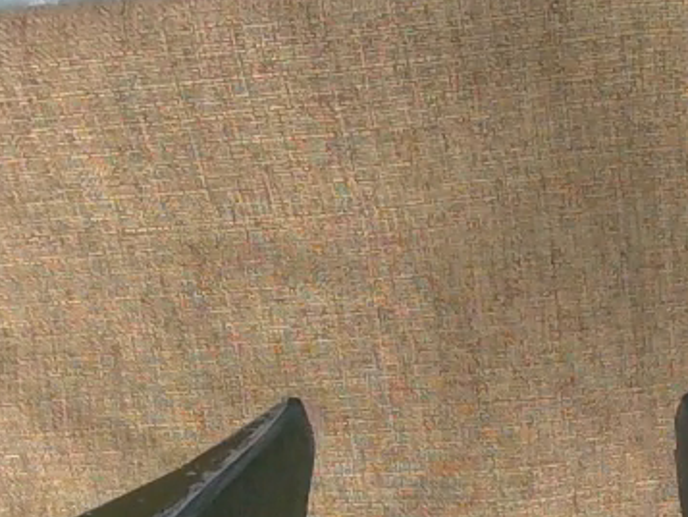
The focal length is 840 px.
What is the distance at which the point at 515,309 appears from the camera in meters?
0.199

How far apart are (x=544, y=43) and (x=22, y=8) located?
12.5cm

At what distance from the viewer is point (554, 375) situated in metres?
0.197

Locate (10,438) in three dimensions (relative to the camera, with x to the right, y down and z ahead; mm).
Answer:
(-83, 47, 228)

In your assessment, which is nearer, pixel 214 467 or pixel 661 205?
pixel 214 467

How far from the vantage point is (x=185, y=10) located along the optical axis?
0.211m

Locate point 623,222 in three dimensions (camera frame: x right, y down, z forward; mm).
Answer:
(67, -9, 192)

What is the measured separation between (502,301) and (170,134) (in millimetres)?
89

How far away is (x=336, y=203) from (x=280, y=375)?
4.5cm

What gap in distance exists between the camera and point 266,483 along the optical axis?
0.121m

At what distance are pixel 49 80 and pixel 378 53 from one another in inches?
3.15

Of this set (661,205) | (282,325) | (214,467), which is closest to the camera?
(214,467)

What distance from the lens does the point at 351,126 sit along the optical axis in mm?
204

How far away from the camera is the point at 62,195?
0.724ft

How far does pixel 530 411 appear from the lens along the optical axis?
0.199 m

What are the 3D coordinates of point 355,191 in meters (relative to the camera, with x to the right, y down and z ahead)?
(0.004, -0.016, 0.206)

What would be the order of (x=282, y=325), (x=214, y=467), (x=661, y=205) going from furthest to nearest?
1. (x=282, y=325)
2. (x=661, y=205)
3. (x=214, y=467)

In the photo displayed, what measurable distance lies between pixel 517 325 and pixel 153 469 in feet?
0.327

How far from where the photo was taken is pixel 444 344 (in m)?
0.203

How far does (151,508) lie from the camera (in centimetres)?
9.9

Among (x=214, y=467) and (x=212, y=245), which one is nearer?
(x=214, y=467)

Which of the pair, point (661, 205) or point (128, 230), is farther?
point (128, 230)
